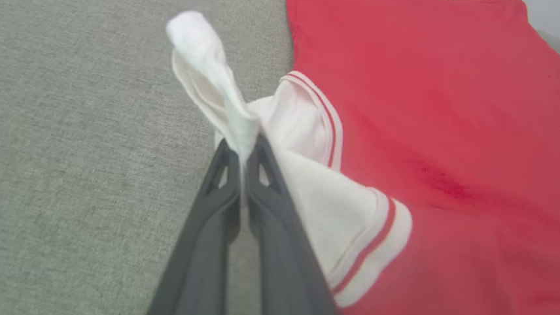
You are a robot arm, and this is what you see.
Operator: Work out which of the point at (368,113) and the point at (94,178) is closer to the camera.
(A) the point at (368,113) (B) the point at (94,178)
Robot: B
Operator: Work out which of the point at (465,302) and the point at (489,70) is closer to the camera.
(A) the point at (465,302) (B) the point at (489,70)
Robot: A
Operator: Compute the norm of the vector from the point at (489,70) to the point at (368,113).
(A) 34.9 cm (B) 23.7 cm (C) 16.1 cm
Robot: C
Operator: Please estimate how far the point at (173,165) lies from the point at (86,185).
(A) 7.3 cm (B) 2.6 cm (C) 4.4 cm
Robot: C
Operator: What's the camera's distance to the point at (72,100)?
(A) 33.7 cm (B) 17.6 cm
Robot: B
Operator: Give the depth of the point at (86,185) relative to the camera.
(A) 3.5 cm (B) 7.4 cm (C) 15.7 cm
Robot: C
